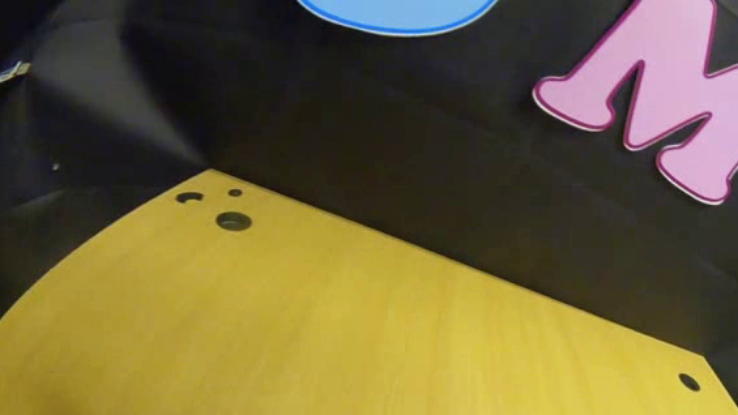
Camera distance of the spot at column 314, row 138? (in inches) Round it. Maybe 23 in.
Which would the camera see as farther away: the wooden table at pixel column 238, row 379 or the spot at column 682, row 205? That's the spot at column 682, row 205.
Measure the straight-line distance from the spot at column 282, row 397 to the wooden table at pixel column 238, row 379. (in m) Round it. Estimated: 0.05 m.
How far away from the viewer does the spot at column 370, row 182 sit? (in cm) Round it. 61 cm.
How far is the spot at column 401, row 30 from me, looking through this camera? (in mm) Depth: 477 mm.
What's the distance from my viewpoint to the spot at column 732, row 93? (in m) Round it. The camera is 0.39 m from the spot at column 732, row 93.
